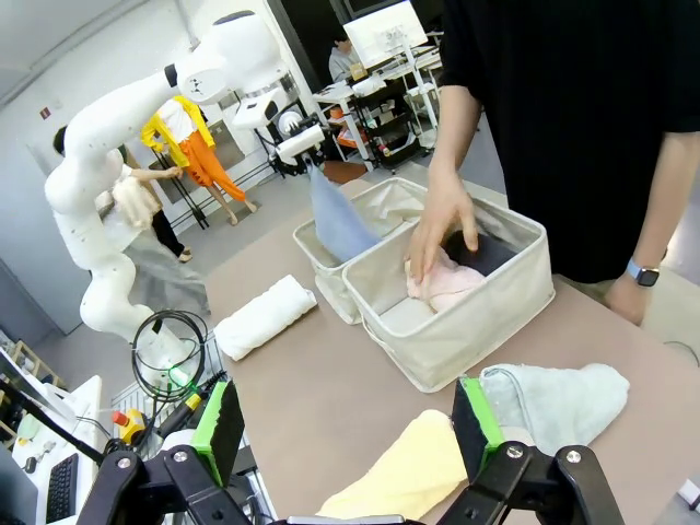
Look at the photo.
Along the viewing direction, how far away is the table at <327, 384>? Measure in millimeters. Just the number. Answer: 669
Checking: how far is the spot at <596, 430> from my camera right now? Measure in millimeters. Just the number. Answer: 387
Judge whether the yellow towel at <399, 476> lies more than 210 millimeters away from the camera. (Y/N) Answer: Y
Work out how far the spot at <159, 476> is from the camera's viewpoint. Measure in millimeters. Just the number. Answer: 90
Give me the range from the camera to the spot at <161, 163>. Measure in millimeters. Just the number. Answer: 3854
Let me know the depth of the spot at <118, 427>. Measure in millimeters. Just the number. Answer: 904
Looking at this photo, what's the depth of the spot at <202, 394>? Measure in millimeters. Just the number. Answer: 962
